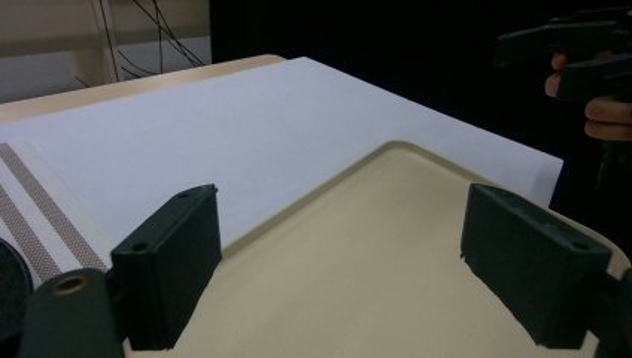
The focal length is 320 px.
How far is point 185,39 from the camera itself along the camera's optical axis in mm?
1473

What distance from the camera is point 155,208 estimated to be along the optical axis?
0.291 m

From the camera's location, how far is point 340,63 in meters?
1.019

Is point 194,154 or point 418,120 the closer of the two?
point 194,154

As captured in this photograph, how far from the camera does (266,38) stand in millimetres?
1186

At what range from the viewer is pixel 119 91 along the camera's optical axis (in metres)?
0.483

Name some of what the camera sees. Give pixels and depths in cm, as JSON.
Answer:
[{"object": "tray", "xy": [358, 246], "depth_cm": 28.6}]

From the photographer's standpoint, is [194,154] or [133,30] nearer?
[194,154]

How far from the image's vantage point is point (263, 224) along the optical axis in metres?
0.275

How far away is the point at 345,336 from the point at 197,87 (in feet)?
1.426

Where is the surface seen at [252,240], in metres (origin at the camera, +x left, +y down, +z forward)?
(0.051, 0.052, 0.269)

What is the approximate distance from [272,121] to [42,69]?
1018 millimetres

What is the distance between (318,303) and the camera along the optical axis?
236 mm

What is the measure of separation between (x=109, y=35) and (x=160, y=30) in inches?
9.89

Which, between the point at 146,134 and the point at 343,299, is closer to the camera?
the point at 343,299

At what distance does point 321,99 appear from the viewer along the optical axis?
54.1 centimetres

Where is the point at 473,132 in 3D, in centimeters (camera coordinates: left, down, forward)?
(-25.7, -7.5, 52.0)

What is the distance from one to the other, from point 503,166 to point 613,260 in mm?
165
